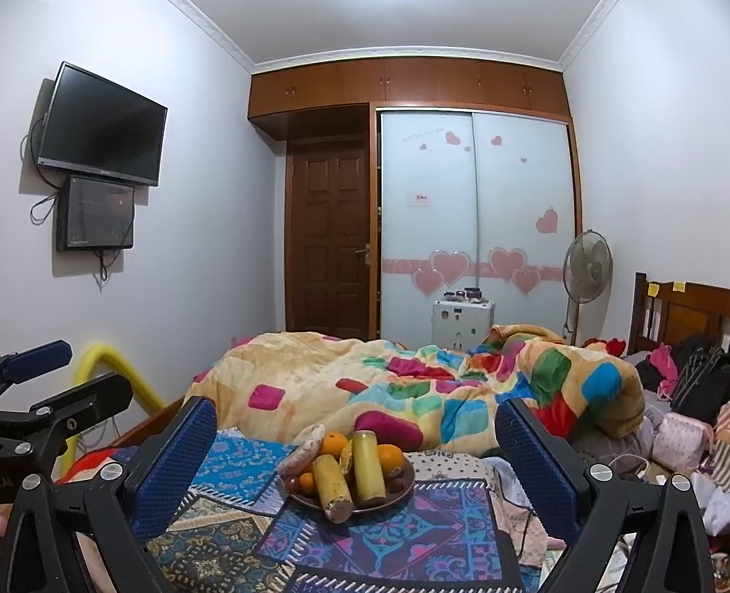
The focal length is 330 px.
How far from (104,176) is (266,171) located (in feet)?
6.248

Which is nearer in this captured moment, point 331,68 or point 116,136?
point 116,136

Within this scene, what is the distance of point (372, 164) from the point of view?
2.230 meters

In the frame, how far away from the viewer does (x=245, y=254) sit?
2.506 m

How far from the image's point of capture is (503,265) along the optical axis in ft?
7.140

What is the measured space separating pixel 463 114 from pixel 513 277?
1230mm

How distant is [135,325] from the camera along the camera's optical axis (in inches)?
53.10

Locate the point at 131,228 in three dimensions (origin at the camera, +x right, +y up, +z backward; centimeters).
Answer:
(-105.1, 32.0, -122.0)

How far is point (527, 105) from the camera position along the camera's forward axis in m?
1.985

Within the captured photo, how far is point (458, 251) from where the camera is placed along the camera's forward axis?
7.331ft

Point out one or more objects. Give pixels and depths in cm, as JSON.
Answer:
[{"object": "plate", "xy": [407, 484], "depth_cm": 41.2}, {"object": "stalks", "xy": [331, 484], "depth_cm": 35.2}]

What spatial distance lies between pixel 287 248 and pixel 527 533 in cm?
298.9

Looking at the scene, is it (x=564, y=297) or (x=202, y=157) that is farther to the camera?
(x=564, y=297)

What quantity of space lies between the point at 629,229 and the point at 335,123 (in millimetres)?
2322

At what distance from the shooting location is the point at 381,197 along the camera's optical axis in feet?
7.516

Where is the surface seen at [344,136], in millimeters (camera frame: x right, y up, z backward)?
(-180, 1488, -2848)

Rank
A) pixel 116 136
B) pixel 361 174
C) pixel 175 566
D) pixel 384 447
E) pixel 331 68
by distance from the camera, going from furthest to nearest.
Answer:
pixel 361 174
pixel 331 68
pixel 116 136
pixel 384 447
pixel 175 566

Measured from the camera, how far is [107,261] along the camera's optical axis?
45.05 inches
